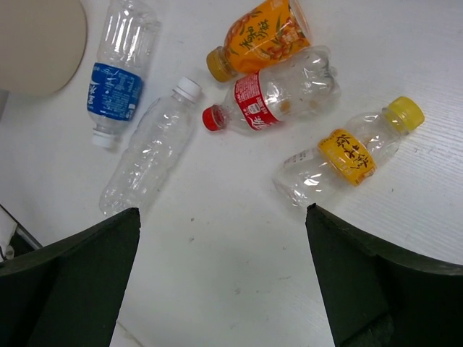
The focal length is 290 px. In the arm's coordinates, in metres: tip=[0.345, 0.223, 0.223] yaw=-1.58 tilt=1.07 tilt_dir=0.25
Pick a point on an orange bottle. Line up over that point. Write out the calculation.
Orange bottle: at (270, 32)
Spot straight below the gripper: (303, 212)
Offset right in the image ≈ -0.008 m
Offset up in the image ≈ 0.178 m
Image right, in the arm's axes = (cos(yaw), sin(yaw)) = (cos(-1.58), sin(-1.58)) = (-0.009, -1.000)
Image up, in the arm's axes = (-sin(yaw), cos(yaw)) = (1.000, -0.009)
Move = offset right × image right + offset up × image up = -0.008 × (-0.009, -1.000) + 0.178 × (1.000, -0.009) = (0.178, 0.006) m
Goal = tip + move = (0.345, 0.223) + (0.178, 0.006) = (0.523, 0.229) m
Distance to move = √(0.178² + 0.006²) = 0.178 m
Lined up already (within 0.02 m)? 0.178 ≥ 0.02, so no
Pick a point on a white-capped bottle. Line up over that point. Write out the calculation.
White-capped bottle: at (121, 66)
Spot straight below the gripper: (303, 212)
Offset right in the image ≈ -0.240 m
Offset up in the image ≈ 0.211 m
Image right, in the arm's axes = (cos(yaw), sin(yaw)) = (cos(-1.58), sin(-1.58)) = (-0.009, -1.000)
Image up, in the arm's axes = (-sin(yaw), cos(yaw)) = (1.000, -0.009)
Move = offset right × image right + offset up × image up = -0.240 × (-0.009, -1.000) + 0.211 × (1.000, -0.009) = (0.213, 0.238) m
Goal = tip + move = (0.345, 0.223) + (0.213, 0.238) = (0.558, 0.461) m
Distance to move = √(0.213² + 0.238²) = 0.319 m
Lined up already (within 0.02 m)? 0.319 ≥ 0.02, so no
